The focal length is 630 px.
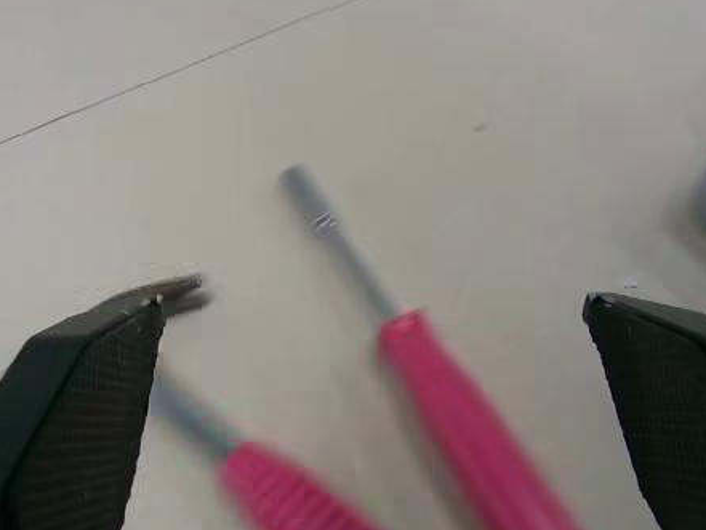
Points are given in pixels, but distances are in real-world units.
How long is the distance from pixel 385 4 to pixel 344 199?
143mm

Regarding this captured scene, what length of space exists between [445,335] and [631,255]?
7.3 cm

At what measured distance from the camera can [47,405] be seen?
6.2cm

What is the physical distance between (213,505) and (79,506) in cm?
12.0

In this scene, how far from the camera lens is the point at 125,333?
8.4 centimetres

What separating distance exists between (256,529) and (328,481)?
0.95 inches

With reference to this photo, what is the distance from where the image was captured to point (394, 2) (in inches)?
13.17

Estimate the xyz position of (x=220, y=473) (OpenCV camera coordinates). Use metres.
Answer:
(-0.040, 0.062, 0.186)

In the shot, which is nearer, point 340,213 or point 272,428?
point 272,428

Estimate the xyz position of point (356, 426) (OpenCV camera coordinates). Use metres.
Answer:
(0.000, 0.050, 0.192)

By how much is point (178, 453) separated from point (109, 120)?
0.581 ft

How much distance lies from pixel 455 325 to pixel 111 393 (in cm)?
14.7

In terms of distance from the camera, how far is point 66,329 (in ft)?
0.247

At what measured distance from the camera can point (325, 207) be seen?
247 mm

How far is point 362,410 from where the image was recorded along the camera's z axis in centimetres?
19.5

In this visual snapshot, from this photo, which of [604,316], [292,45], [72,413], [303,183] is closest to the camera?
[72,413]

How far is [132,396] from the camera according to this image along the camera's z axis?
0.281 feet

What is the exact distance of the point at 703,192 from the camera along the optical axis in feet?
0.749

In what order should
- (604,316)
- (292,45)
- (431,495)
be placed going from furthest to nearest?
(292,45), (431,495), (604,316)

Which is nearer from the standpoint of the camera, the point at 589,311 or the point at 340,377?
the point at 589,311

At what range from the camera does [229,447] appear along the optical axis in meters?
0.191

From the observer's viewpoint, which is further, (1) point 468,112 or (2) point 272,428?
(1) point 468,112

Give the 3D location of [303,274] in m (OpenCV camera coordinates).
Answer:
(-0.019, 0.004, 0.229)
